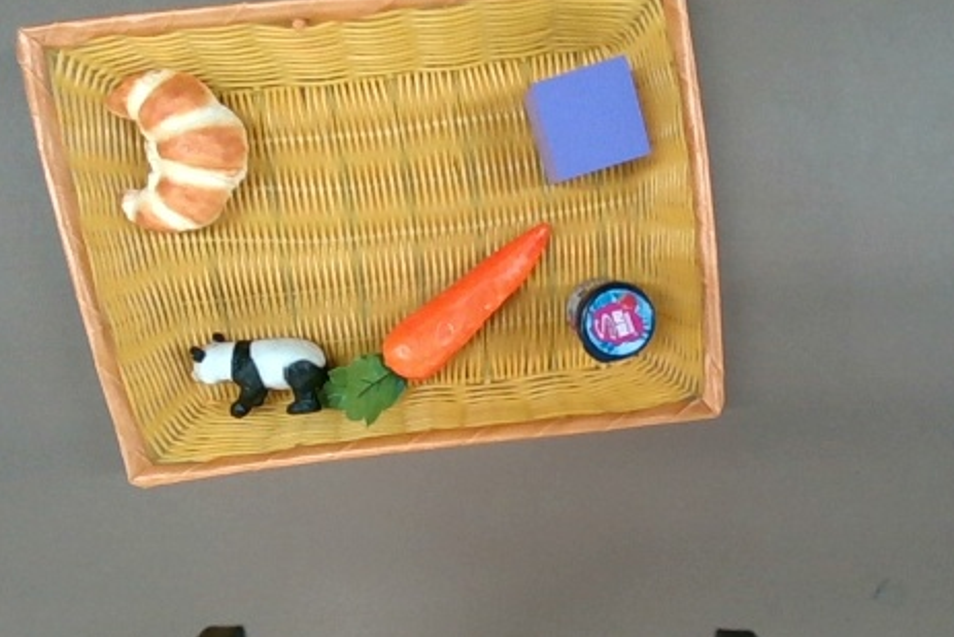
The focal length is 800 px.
Between the blue-purple block @ 590,128 and the basket @ 380,99, which is wider in real life?
The basket
To reach the blue-purple block @ 590,128, does the basket @ 380,99 need to go left or right, judging by the image?
Right
